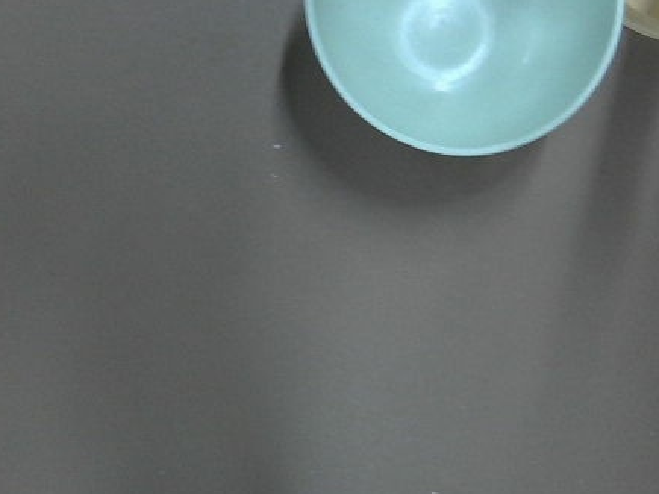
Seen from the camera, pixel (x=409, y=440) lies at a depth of 14 inches.
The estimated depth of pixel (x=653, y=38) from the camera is 13 inches.
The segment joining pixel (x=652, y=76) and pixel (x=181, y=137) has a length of 9 inches.
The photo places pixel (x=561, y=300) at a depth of 14 inches.
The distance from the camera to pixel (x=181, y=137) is 13 inches.
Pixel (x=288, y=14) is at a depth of 13 inches.
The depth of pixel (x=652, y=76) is 14 inches.
